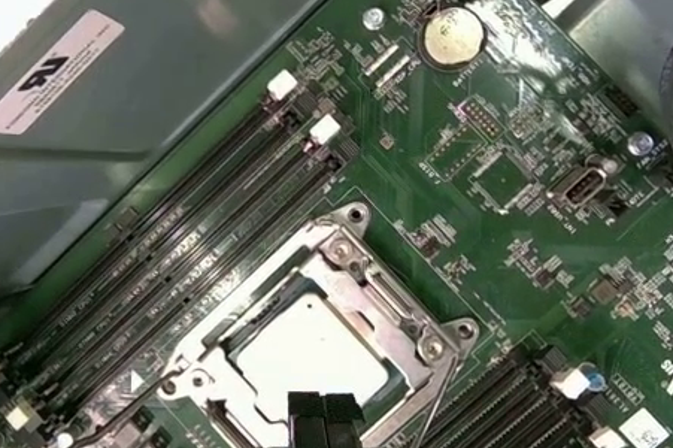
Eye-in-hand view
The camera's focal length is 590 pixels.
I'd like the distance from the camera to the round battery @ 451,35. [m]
0.202 meters.

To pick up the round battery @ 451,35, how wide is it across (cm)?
Somewhere near 2.1 centimeters.

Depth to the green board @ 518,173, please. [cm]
Depth: 20.5 centimeters.

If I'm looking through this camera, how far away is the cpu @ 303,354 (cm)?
About 20.6 centimeters.

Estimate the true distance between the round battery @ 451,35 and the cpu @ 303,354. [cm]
Somewhere around 12.1 centimeters.

